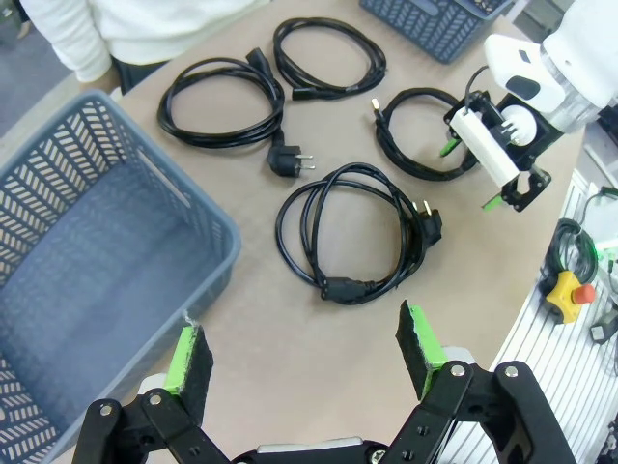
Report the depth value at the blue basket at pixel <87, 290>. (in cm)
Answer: The blue basket at pixel <87, 290> sits about 32.8 cm away.
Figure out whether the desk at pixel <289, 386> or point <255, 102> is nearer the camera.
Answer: The nearer one is the desk at pixel <289, 386>.
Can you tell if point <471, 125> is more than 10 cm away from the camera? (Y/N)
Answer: Y
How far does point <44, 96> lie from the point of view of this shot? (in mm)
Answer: Depth: 1275 mm.
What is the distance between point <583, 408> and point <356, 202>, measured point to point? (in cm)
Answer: 71.0 cm or so.
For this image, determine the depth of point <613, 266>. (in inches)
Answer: Depth: 23.4 in.
